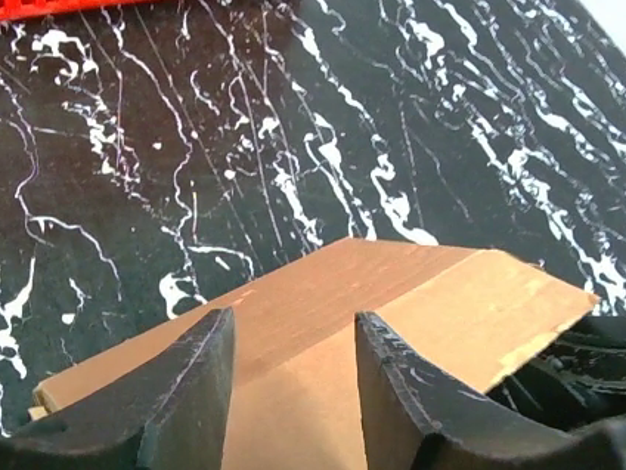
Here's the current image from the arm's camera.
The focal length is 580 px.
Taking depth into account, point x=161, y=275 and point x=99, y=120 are 0.112m apart.
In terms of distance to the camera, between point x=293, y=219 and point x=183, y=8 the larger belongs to point x=183, y=8.
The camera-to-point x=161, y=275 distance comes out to 0.323m.
